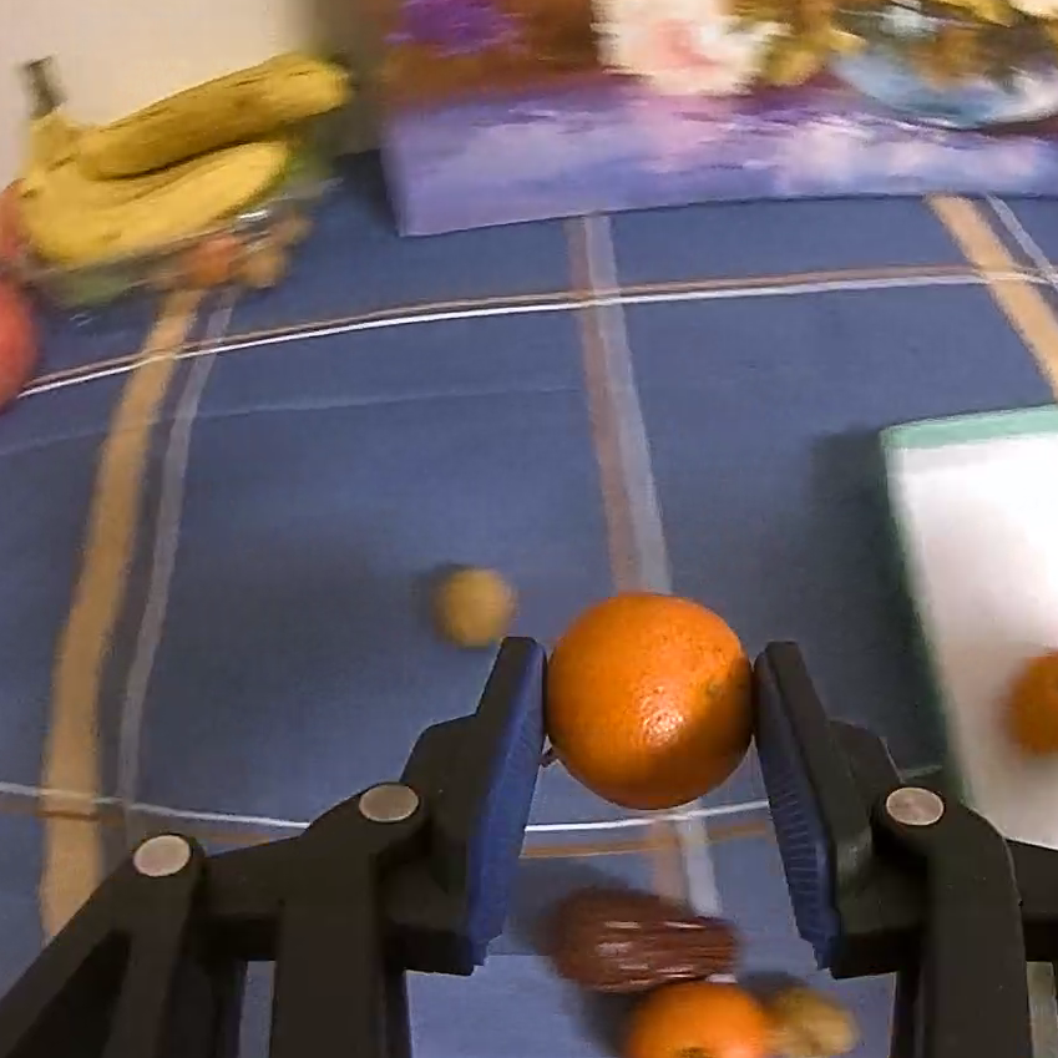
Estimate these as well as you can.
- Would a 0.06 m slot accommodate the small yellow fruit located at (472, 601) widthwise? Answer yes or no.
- yes
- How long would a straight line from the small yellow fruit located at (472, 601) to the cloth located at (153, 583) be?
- 14 cm
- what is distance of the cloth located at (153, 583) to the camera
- 26 cm
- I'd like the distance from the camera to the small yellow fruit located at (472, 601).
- 24 cm
